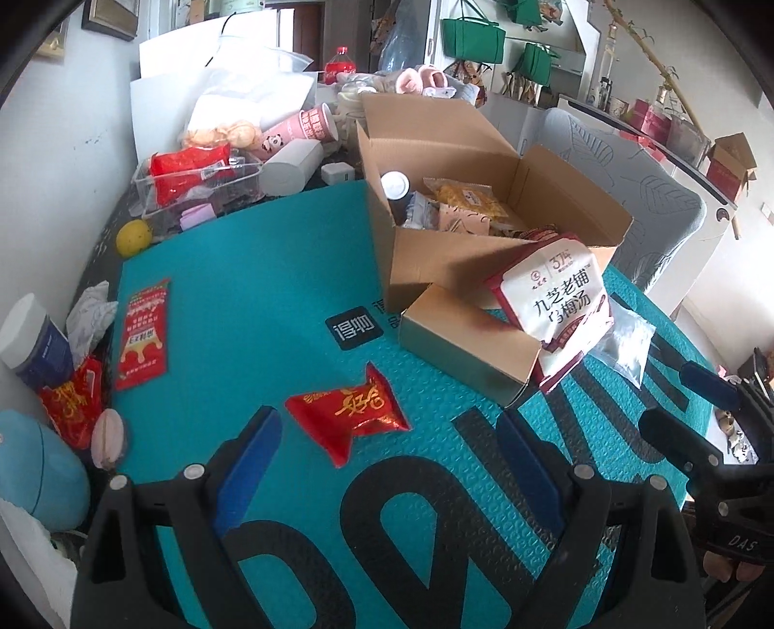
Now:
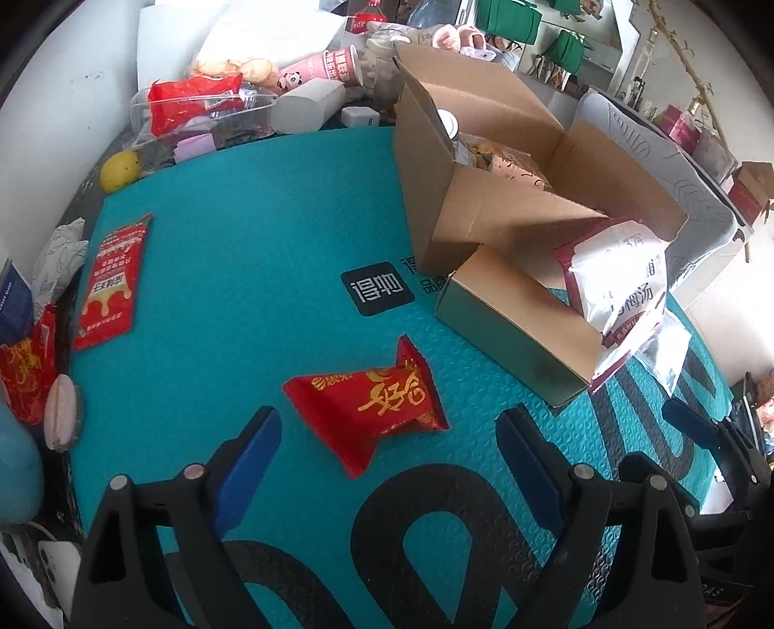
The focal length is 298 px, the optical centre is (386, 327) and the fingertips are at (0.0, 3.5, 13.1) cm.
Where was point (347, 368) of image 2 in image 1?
[329, 387]
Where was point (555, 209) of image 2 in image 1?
[486, 246]
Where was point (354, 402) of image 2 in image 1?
[333, 410]
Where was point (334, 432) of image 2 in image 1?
[322, 433]
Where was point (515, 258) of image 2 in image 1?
[460, 290]
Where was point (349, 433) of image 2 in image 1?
[332, 434]
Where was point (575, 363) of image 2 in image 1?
[514, 370]
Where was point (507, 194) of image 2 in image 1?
[443, 242]
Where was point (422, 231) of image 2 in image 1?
[384, 278]
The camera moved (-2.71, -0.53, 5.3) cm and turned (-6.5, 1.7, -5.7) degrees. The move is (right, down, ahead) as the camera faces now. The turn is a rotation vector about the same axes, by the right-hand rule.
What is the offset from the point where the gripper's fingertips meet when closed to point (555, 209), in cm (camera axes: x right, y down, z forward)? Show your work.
Same point in image 1: (486, 246)
Lens distortion: too large to triangulate
Depth by eye ≈ 14.5 cm
Right of the camera ≈ 10.0 cm
Down from the camera ≈ -6.9 cm
Offset = (right, down, depth) - fingertips = (10.0, -6.9, 14.5) - (0.0, 3.5, 13.1) = (10.0, -10.4, 1.4) cm
Is that point where the fingertips would close? no
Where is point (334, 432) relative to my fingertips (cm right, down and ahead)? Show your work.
Same point in image 1: (322, 433)
Lens distortion: small
With the camera's turn undone = (322, 433) rotated by (6.5, -1.7, 5.7) degrees = (307, 390)
Disparity in y = 390 - 432 = -42 px
Pixels from centre = 390 - 327 = 63 px
Depth = (focal length · move down - pixels from centre · move ahead) / disparity = (298 · (-0.53) - 63 · 5.3) / (-42) = (-157.94 - 333.9) / (-42) = -491.84 / (-42) = 11.7 cm
Right of the camera ≈ -2.1 cm
Down from the camera ≈ 4.4 cm
Offset = (right, down, depth) - fingertips = (-2.1, 4.4, 11.7) - (0.0, 3.5, 13.1) = (-2.1, 0.9, -1.4) cm
Is that point where the fingertips would close? maybe
